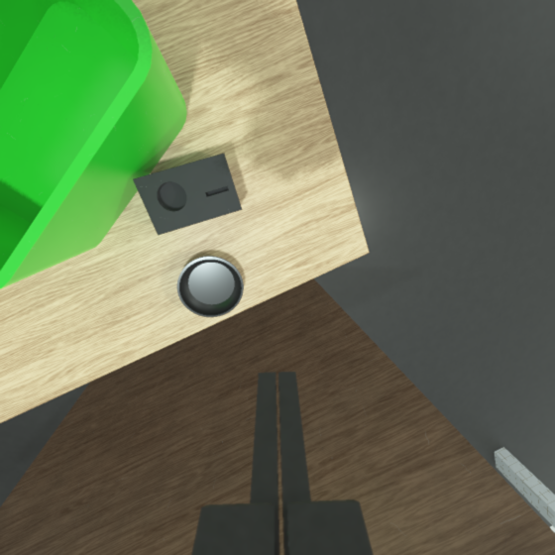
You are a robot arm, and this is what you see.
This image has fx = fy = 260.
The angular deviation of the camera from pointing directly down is 21 degrees.
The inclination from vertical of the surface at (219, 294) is 90 degrees.
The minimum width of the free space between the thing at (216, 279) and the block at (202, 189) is 5.0 cm.
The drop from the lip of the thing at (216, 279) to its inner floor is 1.9 cm.
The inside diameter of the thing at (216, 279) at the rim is 9.1 cm.
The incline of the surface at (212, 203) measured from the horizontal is 0 degrees.
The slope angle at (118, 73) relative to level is 0 degrees.
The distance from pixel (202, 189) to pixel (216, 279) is 14.8 cm.
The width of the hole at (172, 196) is 3.3 cm.
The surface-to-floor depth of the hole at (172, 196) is 1.2 cm.
